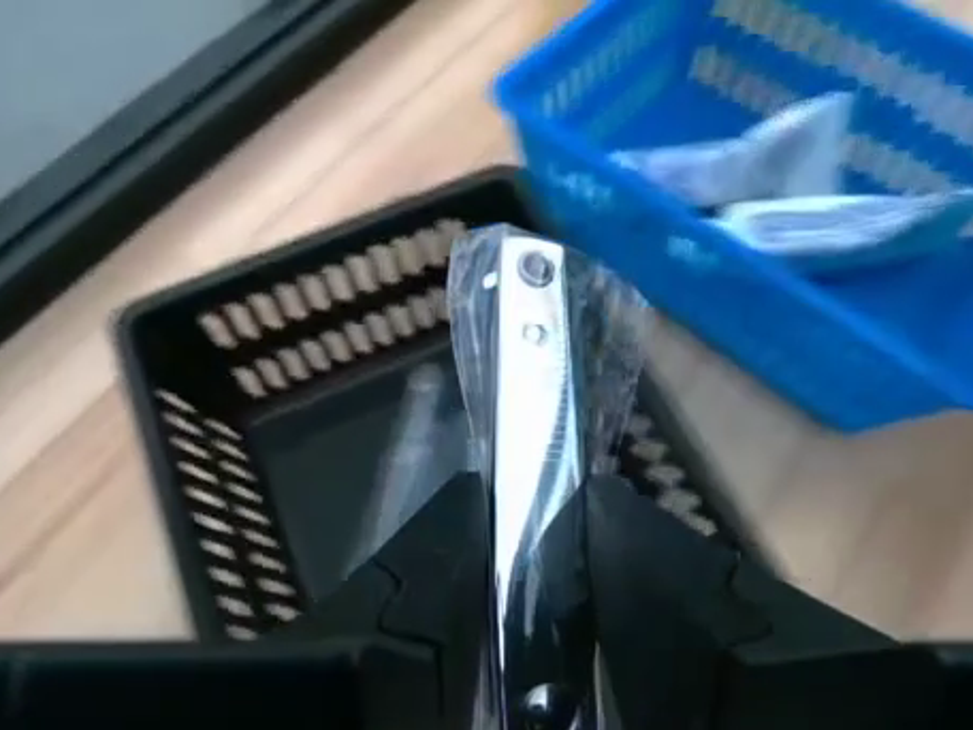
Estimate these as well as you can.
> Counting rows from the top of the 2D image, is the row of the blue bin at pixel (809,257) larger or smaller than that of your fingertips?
Smaller.
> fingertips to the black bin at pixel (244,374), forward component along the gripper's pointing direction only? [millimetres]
93 mm.
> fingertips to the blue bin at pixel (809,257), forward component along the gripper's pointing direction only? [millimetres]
113 mm.
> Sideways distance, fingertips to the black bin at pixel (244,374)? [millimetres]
Left 77 mm.
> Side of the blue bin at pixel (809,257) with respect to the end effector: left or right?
Right.
